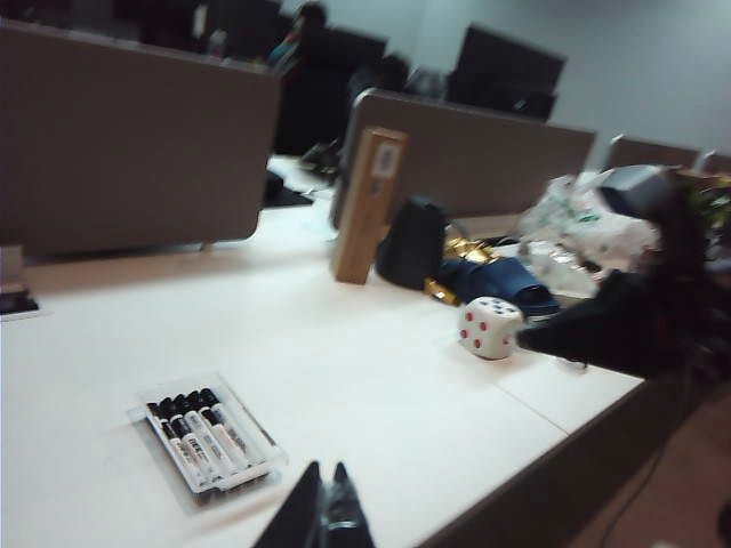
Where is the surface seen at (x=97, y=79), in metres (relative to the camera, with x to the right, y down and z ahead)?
(-0.394, -0.279, 0.740)

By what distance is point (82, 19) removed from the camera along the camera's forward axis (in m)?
2.516

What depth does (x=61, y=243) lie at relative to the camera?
2.710 ft

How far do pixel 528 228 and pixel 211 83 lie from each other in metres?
1.107

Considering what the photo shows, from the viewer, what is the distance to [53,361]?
0.631 meters

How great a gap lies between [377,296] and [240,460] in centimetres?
53.0

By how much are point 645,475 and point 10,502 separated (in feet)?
6.723

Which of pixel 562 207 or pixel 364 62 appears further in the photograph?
pixel 364 62

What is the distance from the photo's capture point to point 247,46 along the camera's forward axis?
3.071 metres

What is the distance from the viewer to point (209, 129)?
2.915 feet

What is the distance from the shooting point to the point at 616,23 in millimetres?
4286

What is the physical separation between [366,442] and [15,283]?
0.566 metres

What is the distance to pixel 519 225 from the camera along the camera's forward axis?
5.559ft

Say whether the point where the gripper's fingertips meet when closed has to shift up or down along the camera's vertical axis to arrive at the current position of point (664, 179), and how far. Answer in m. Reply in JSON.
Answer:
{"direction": "up", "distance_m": 0.095}

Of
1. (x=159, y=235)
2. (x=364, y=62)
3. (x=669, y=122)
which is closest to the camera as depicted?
(x=159, y=235)

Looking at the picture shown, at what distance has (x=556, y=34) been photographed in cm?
469.9

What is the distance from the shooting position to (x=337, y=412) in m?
0.670

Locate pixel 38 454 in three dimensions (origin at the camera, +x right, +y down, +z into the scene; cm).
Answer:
(-32.7, 17.4, 50.5)

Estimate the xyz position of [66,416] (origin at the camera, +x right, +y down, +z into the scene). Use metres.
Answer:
(-0.330, 0.151, 0.558)

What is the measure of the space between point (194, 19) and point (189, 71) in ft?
7.898

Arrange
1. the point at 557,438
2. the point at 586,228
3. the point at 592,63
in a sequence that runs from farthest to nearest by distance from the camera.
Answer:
the point at 592,63, the point at 586,228, the point at 557,438

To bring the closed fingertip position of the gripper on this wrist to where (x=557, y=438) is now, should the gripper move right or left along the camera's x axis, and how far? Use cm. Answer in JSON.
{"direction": "right", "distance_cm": 26.5}

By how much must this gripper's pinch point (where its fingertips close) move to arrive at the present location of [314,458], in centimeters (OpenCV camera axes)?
(-5.9, 16.9, 49.3)

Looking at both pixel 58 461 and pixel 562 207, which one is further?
pixel 562 207

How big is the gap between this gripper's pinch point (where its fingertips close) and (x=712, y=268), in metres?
0.311

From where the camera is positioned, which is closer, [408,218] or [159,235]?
[159,235]

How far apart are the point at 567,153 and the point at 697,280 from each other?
5.212ft
